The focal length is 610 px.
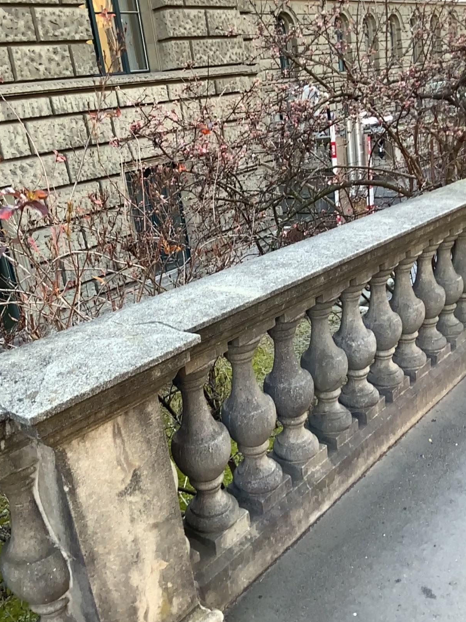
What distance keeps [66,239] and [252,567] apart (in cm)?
133

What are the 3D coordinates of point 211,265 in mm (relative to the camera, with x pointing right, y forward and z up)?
(-92, 2626, 195)

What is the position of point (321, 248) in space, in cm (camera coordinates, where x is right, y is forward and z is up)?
(35, 244, 25)

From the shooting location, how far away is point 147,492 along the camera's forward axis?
170 cm

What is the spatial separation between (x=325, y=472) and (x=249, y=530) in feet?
1.58

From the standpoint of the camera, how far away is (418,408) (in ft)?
10.2

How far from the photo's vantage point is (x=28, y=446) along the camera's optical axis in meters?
1.50

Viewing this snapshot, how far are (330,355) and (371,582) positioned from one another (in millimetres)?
840

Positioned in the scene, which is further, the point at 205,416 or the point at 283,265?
the point at 283,265

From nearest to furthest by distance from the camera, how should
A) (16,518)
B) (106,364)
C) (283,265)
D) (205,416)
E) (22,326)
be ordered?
(106,364)
(16,518)
(22,326)
(205,416)
(283,265)

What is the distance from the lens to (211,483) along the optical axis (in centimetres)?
210

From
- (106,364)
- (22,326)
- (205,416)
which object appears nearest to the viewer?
(106,364)

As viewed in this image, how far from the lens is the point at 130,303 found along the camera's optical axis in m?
2.03

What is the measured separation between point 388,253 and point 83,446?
5.38 feet

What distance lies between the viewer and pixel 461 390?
342 cm

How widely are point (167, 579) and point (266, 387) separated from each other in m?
0.79

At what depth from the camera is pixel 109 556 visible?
162 centimetres

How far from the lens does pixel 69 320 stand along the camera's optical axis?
5.95 feet

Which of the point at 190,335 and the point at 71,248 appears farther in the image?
the point at 71,248

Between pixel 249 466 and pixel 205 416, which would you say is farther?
pixel 249 466

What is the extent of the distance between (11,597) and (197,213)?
5.18ft

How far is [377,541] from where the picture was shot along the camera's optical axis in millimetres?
2333

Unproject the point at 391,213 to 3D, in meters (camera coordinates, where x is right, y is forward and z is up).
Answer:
(0.76, 2.92, 0.47)
